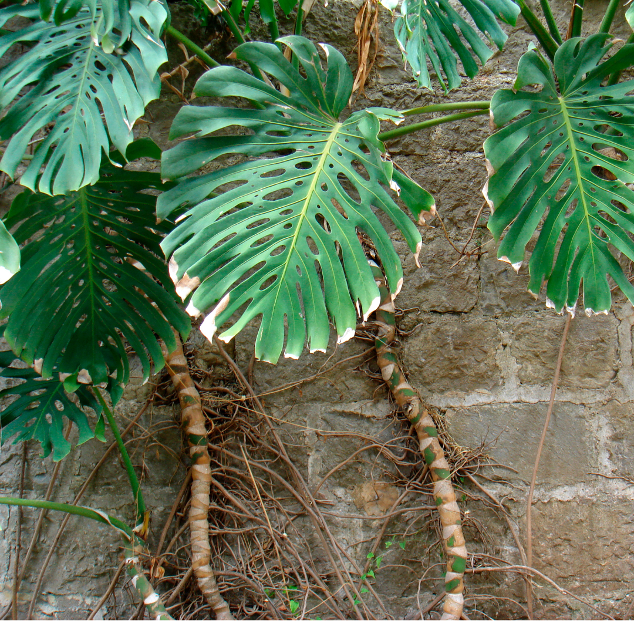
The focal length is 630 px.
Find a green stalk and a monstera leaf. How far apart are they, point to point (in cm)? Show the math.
Green stalk: pixel (125, 459), depth ≈ 128.2 cm
Monstera leaf: pixel (284, 203), depth ≈ 113.4 cm
Difference across the image ≈ 59.7 cm
Depth difference = 128.2 - 113.4 = 14.8 cm
Straight-line distance = sqrt(difference across the image^2 + depth difference^2) = sqrt(59.7^2 + 14.8^2) = 61.5 cm
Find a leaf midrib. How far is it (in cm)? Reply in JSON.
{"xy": [580, 185], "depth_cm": 116.1}
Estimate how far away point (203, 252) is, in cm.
108.5
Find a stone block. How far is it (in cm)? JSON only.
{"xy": [525, 435], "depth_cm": 149.1}
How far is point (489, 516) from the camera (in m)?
1.462
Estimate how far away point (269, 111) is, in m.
1.165
